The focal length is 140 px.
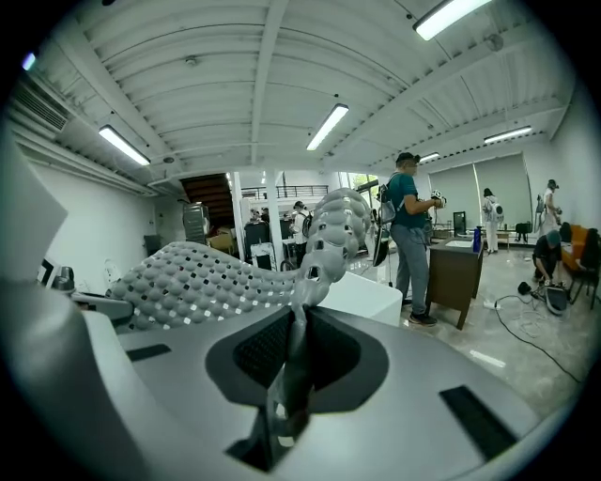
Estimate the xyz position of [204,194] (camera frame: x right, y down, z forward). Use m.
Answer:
(-2.713, -1.167, 3.431)

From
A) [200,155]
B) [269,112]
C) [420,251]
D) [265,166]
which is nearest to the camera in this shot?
[420,251]

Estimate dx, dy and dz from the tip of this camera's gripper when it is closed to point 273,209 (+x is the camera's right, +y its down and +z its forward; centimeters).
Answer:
(-62.3, -69.1, 310.4)

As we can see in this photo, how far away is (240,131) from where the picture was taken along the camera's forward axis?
195.5 centimetres

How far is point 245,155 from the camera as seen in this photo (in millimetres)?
2792

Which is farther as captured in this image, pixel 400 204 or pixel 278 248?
pixel 278 248

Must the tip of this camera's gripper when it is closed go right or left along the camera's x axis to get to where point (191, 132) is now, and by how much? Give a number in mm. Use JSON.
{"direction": "left", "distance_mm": 1757}

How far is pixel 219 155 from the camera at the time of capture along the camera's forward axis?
2.54 m

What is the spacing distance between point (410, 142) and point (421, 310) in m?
3.57

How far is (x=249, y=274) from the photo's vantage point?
12.03 inches

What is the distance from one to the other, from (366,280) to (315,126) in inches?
99.41

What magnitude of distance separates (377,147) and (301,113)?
85.65 inches

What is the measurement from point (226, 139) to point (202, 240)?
7.391 ft

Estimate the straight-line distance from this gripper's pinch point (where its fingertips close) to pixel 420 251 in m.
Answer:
1.53

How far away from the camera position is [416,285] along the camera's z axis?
3.776 ft

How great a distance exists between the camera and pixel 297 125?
6.713 ft

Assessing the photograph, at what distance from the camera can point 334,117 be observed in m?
1.52

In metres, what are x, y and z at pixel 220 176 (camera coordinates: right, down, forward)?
(-2.103, -1.574, 3.227)

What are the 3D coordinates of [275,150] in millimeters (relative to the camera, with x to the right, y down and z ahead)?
(-559, -1899, 2823)

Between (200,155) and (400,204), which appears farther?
(200,155)

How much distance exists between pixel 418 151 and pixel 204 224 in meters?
5.63

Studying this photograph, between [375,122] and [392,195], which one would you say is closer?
[392,195]

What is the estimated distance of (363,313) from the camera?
2.280ft

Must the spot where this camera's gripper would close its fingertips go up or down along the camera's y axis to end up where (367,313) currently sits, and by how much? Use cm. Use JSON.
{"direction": "down", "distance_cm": 37.6}

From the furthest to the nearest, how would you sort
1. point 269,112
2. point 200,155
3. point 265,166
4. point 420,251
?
point 265,166, point 200,155, point 269,112, point 420,251

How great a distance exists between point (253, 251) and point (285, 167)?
6.984ft

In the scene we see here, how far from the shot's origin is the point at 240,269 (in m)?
0.30
